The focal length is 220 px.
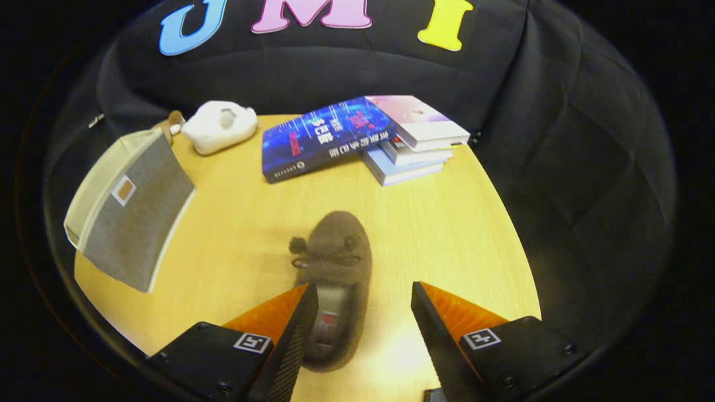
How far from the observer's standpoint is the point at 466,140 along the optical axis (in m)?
0.422

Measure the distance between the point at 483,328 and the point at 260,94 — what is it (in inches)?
31.05

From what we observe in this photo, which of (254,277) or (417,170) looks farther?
(417,170)

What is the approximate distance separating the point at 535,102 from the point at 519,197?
0.426 meters

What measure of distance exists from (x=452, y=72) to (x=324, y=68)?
1.413 ft

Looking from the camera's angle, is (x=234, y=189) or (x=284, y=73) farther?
(x=284, y=73)

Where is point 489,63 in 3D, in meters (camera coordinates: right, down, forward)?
(0.467, -0.573, 0.516)

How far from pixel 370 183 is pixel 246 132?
0.344m

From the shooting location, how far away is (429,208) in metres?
0.381

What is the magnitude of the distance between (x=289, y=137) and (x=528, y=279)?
1.858 ft

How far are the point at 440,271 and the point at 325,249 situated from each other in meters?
0.180

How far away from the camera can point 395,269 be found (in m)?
0.296

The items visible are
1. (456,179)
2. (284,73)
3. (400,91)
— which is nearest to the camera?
(456,179)

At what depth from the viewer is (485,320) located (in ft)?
0.256

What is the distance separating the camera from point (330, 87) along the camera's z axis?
60.2 centimetres

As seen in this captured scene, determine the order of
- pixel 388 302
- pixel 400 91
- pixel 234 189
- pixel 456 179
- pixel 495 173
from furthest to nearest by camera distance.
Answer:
pixel 495 173 > pixel 400 91 > pixel 456 179 > pixel 234 189 > pixel 388 302

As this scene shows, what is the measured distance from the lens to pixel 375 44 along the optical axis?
487mm

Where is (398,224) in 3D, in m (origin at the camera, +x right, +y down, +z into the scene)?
(0.068, 0.045, 0.354)

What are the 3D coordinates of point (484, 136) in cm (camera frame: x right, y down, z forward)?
(54.3, -32.0, 78.7)

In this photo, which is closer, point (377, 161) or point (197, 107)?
point (377, 161)

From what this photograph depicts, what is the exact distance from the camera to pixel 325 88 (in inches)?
23.65

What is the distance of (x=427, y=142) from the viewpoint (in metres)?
0.383

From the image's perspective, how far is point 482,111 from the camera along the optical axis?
27.76 inches
